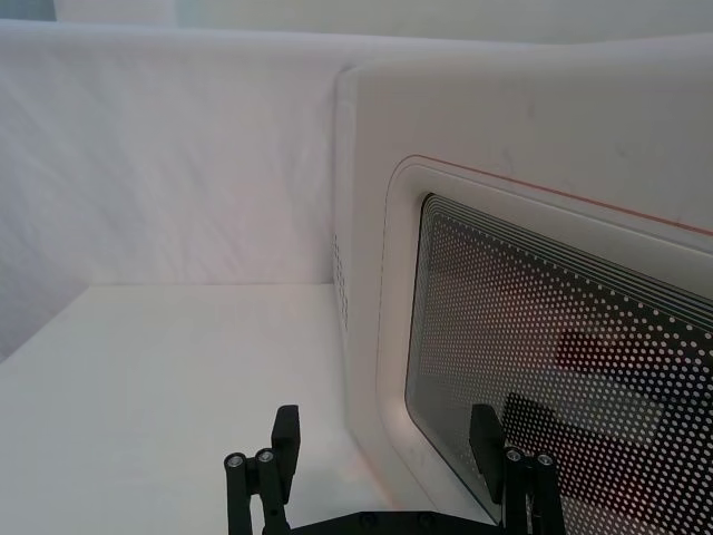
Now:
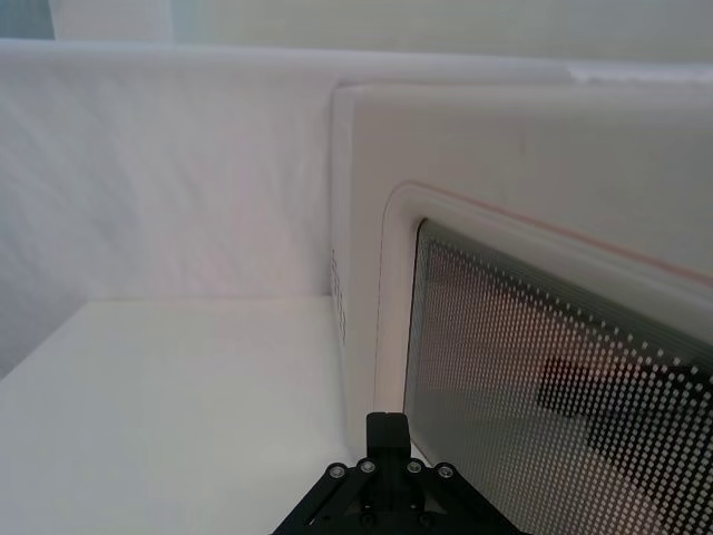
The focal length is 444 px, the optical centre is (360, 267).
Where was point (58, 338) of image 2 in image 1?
[60, 322]
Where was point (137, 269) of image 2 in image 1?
[139, 255]
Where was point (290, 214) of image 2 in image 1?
[293, 201]
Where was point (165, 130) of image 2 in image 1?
[168, 115]
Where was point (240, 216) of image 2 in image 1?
[242, 203]
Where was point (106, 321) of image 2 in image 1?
[108, 306]
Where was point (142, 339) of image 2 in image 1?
[143, 324]
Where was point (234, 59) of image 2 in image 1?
[238, 43]
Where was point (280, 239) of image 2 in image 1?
[282, 226]
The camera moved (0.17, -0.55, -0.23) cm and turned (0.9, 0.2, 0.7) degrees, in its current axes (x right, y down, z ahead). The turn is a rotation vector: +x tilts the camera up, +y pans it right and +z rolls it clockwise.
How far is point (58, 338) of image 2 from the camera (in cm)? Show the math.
In image 1: (60, 322)
Lens distortion: small
Without the rotation = (60, 322) rotated by (-0.9, -0.2, -0.7) degrees = (58, 333)
Shift in y = 333 − 338 = -5 px, too small to triangulate
Estimated depth ≈ 45.4 cm
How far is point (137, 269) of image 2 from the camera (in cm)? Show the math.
In image 1: (139, 255)
Lens distortion: small
Without the rotation = (139, 255) rotated by (-0.9, -0.2, -0.7) degrees = (137, 265)
Shift in y = 265 − 269 = -4 px, too small to triangulate
Estimated depth ≈ 53.6 cm
